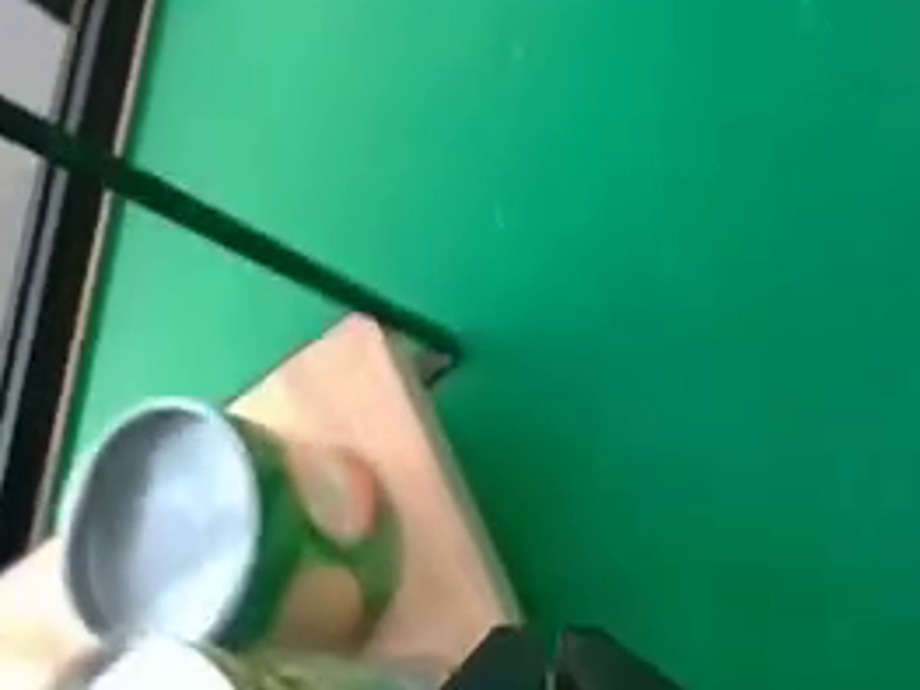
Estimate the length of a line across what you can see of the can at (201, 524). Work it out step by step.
Real size ≈ 8.2 cm
Edges: (65, 510), (395, 545)
Apparent size = √((395 − 65)² + (545 − 510)²) = 332 px
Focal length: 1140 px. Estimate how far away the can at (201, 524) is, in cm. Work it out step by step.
Distance = focal length × real size ÷ apparent size = 1140 × 8.2 ÷ 332 = 28.2 cm
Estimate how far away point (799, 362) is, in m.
0.294
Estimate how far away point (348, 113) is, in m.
0.392
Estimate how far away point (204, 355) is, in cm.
41.0
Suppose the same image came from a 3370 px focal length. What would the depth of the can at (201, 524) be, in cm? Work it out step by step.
Distance = focal length × real size ÷ apparent size = 3370 × 8.2 ÷ 332 = 83.2 cm
